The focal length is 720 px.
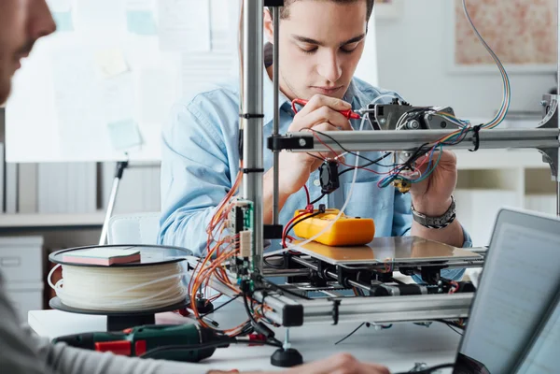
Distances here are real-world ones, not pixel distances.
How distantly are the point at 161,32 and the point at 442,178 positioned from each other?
143 centimetres

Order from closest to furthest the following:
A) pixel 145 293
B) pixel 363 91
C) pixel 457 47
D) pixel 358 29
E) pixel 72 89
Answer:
pixel 145 293 → pixel 358 29 → pixel 363 91 → pixel 72 89 → pixel 457 47

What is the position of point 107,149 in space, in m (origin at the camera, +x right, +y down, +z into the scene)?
(-0.58, -0.13, 2.40)

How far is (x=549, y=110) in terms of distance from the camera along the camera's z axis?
111 centimetres

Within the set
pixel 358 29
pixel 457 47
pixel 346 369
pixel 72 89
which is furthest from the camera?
pixel 457 47

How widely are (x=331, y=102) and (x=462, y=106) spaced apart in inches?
89.3

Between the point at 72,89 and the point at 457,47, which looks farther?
the point at 457,47

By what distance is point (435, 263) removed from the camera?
101 cm

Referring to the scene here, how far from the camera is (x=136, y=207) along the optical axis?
2.98 m

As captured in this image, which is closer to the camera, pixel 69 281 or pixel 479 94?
pixel 69 281

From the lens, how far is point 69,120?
239cm

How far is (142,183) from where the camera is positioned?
117 inches

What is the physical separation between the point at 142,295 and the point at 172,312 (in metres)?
0.14

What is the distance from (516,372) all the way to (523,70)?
278cm

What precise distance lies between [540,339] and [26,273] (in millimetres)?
2168

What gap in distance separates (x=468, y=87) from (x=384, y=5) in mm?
547

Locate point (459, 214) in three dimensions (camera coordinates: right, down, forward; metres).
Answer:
(0.73, 0.11, 2.91)

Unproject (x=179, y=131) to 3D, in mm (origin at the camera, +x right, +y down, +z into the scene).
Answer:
(-225, -125, 1609)

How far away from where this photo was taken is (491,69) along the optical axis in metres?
3.28

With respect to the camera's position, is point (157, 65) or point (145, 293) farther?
point (157, 65)

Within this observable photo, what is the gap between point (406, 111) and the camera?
1.08m

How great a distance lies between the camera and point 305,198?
162 centimetres

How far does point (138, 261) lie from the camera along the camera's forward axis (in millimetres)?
1059
